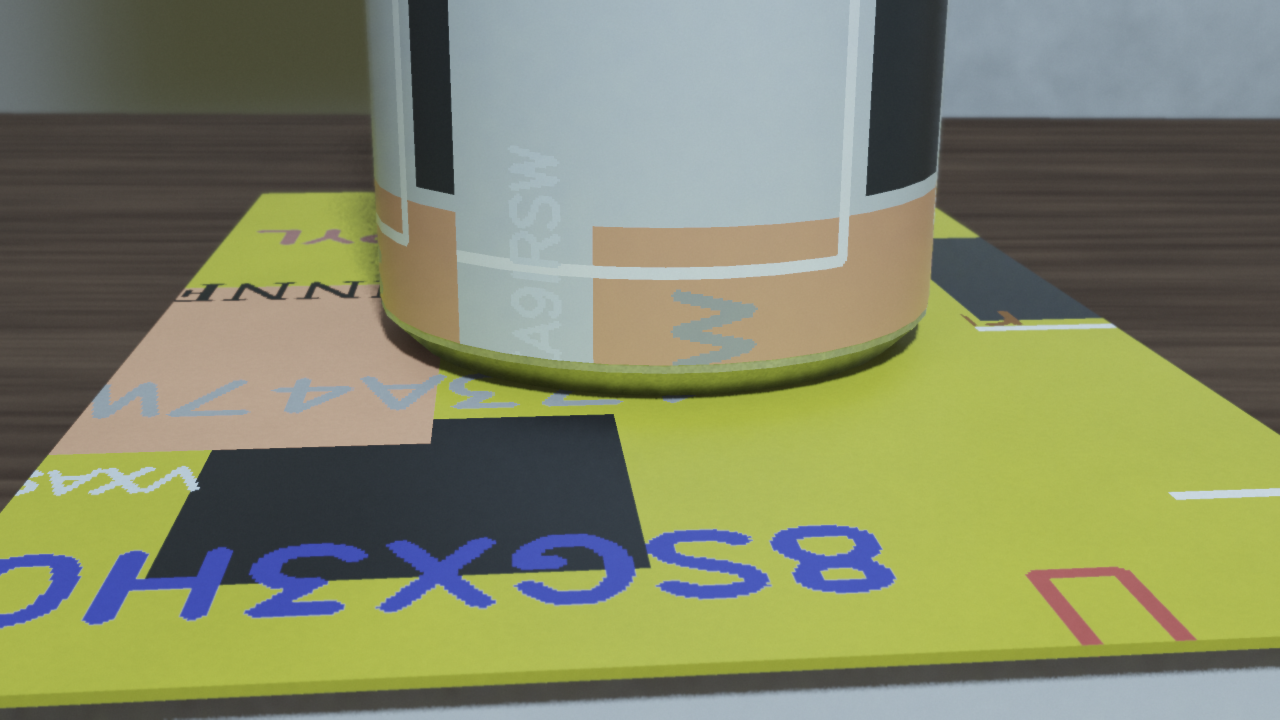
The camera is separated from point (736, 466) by 14 cm.
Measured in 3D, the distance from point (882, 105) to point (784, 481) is 5 cm.
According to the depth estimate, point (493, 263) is 16 cm from the camera.
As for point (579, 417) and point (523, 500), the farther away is point (579, 417).
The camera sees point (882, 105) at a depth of 16 cm.
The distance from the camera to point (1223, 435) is 15 cm.
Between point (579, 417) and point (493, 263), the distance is 2 cm.
